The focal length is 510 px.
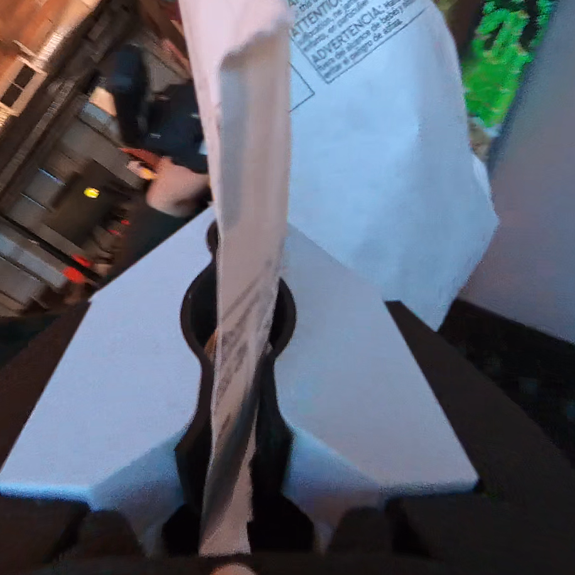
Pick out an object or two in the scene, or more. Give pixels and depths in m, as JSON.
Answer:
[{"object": "white paper bag", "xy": [350, 59], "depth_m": 0.137}]

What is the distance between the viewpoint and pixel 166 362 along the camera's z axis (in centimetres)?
8.2

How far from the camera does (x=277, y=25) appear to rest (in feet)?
0.204

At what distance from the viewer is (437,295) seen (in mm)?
170

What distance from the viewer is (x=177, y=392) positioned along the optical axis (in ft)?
0.253

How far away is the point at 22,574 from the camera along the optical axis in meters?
0.056

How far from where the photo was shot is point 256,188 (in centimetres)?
7.2
